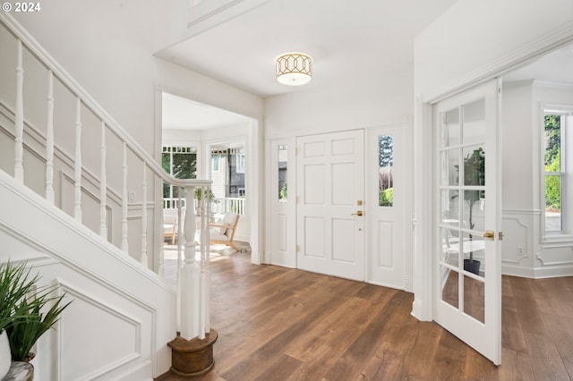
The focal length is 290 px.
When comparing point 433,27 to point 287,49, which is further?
point 287,49

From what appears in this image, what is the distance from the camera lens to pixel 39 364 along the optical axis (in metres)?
1.40

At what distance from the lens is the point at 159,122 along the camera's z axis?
3.18m

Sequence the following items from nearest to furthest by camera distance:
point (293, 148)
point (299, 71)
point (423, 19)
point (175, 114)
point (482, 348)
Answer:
1. point (482, 348)
2. point (423, 19)
3. point (299, 71)
4. point (293, 148)
5. point (175, 114)

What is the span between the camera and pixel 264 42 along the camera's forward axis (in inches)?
113

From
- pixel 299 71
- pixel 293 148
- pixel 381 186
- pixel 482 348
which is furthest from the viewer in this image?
pixel 293 148

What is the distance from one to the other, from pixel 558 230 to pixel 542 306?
1837 millimetres

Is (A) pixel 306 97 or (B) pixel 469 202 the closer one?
(B) pixel 469 202

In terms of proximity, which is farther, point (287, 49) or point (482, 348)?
point (287, 49)

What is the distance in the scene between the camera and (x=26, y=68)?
2.22 metres

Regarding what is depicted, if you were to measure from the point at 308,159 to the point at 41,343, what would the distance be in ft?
11.3

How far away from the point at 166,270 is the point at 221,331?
7.10ft

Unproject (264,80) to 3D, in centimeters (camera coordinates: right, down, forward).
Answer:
(-30, -149, 389)

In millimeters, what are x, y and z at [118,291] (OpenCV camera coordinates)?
(-982, 589, 1684)

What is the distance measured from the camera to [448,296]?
2.46 meters

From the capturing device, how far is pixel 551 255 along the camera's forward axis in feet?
13.1

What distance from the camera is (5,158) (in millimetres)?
2135

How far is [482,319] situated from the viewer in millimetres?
2117

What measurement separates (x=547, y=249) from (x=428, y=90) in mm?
3203

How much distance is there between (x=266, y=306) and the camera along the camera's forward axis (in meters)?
3.00

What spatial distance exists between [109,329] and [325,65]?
323 centimetres

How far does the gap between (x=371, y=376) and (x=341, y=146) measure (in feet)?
9.13

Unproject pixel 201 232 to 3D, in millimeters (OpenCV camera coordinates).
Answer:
(-603, 297, 2053)
